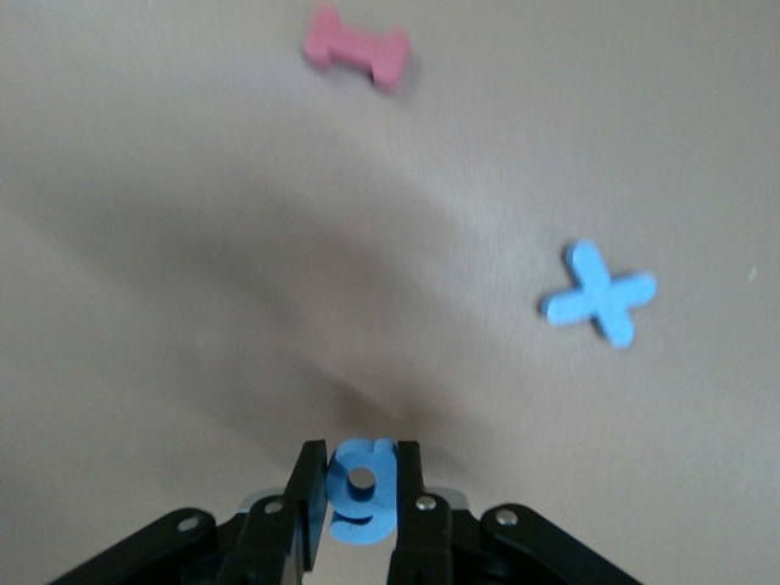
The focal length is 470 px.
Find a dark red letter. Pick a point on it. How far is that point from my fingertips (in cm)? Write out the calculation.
Where the fingertips would meet: pixel (361, 466), depth ~ 16.4 cm
Dark red letter: pixel (357, 50), depth ~ 14.5 cm
Forward = object depth - fingertip depth = 14.5 - 16.4 = -1.9 cm
Right of the fingertips ~ 0.0 cm
Down from the fingertips ~ -13.5 cm
Straight-line distance = sqrt(forward**2 + right**2 + down**2) = sqrt((-1.9)**2 + 0.0**2 + (-13.5)**2) = 13.6 cm
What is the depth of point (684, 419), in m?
0.17
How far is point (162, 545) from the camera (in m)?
0.10
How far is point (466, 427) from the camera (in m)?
0.17
